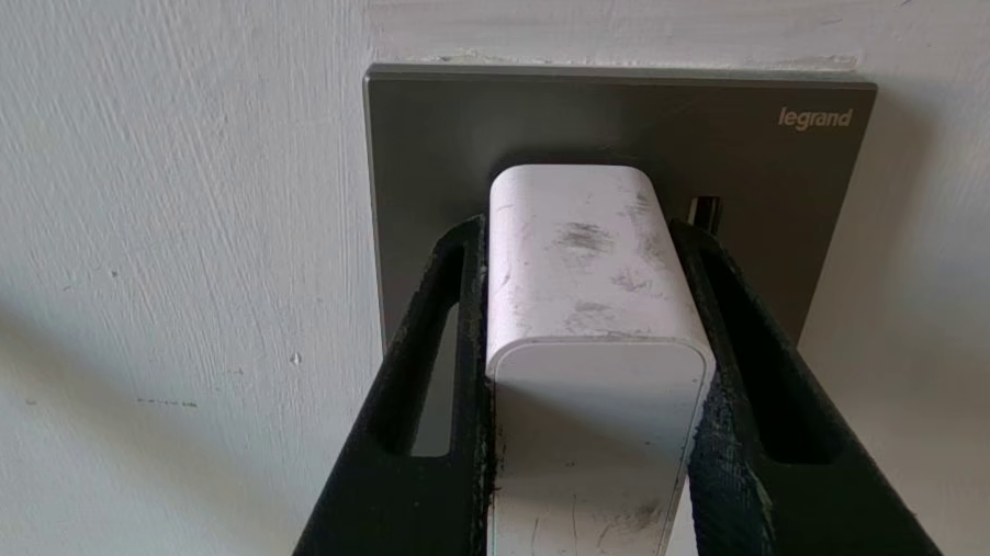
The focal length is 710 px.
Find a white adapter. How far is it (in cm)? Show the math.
Position in the image: (600, 363)
Edges: (486, 371), (712, 374)
Size in the image = √((712 - 486)² + (374 - 371)²) = 226 px
Actual size ≈ 2.9 cm
Distance = focal length × actual size / size in the image = 710 × 2.9 / 226 = 9.1 cm
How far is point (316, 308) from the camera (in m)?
0.147
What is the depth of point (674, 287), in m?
0.097
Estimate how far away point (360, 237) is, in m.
0.138
